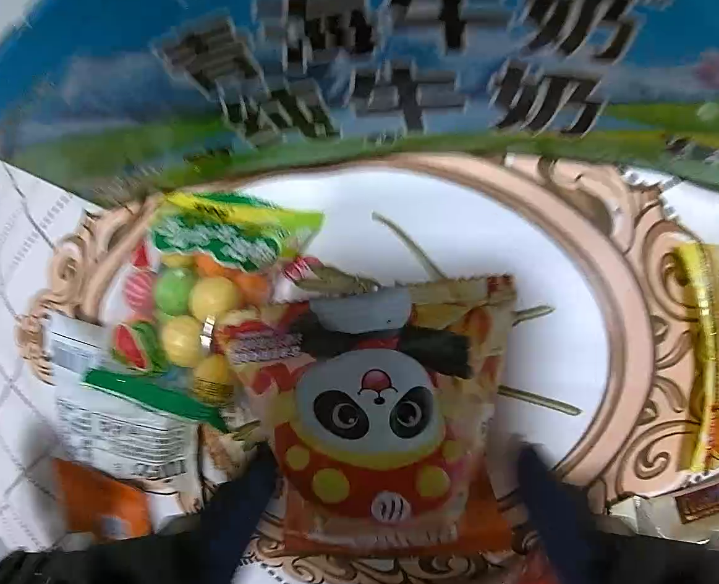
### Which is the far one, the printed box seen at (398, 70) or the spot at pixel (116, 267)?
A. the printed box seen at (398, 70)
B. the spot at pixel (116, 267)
B. the spot at pixel (116, 267)

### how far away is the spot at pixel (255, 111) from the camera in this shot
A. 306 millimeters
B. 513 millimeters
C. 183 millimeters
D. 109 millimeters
D. 109 millimeters

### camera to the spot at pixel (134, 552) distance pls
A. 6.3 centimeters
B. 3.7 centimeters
A. 6.3 centimeters

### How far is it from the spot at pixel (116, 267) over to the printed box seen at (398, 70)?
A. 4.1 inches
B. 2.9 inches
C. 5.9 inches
C. 5.9 inches

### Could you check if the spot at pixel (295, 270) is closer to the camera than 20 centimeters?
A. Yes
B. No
A. Yes

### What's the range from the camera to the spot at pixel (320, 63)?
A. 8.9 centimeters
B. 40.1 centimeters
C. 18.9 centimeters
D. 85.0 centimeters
A. 8.9 centimeters

